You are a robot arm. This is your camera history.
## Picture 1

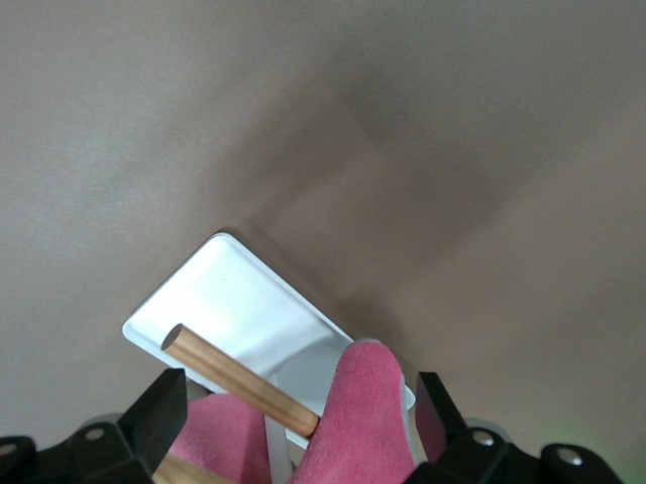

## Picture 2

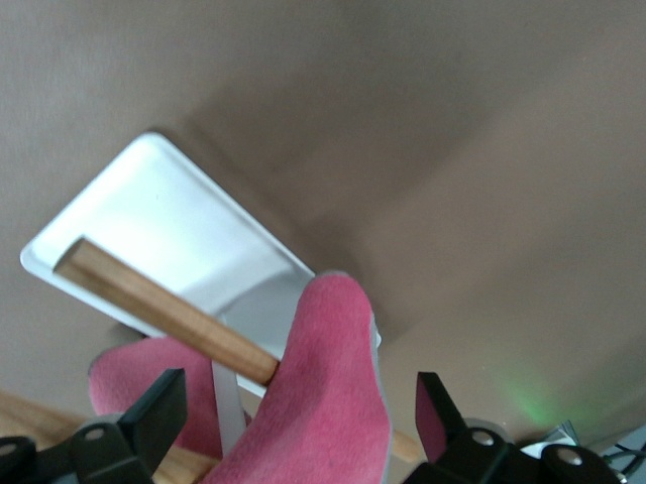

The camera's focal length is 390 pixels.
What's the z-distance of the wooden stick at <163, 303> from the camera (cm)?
About 14.4 centimetres
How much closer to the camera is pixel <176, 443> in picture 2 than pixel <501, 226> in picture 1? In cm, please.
12.9 centimetres
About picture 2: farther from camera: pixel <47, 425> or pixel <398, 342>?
Pixel <398, 342>
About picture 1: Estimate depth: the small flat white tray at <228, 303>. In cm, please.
About 29.1 centimetres
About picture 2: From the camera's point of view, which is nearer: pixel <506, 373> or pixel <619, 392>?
Pixel <506, 373>
